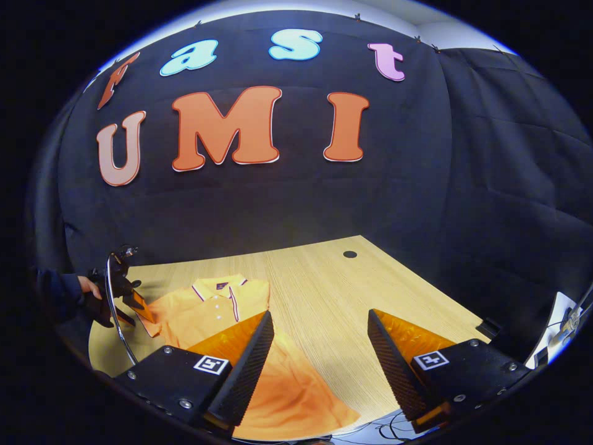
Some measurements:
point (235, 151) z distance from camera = 555 millimeters
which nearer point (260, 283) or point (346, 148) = Point (260, 283)
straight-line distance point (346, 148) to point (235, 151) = 372 millimeters
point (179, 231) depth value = 626 millimeters
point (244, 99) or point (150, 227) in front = Point (244, 99)
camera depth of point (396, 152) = 688 millimeters
